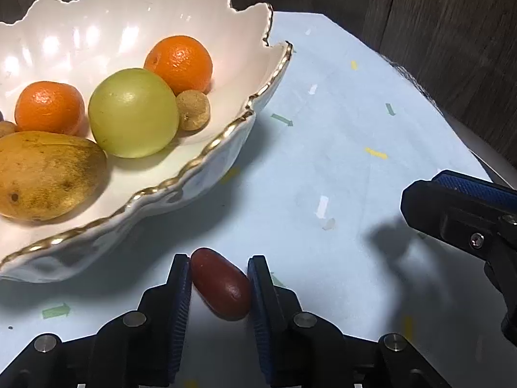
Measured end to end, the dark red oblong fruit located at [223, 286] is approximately 33 millimetres.
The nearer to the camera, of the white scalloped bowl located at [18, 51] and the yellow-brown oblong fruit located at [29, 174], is the yellow-brown oblong fruit.
